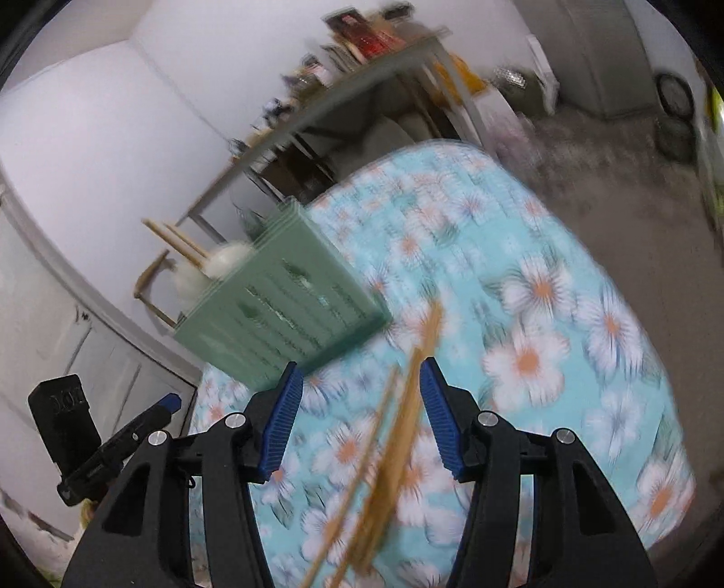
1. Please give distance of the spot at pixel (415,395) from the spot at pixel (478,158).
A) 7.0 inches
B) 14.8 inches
B
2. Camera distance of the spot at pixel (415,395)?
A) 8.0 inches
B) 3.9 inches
A
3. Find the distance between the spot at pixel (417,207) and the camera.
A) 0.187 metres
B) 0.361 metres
B
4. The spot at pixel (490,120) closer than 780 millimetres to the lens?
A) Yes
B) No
B
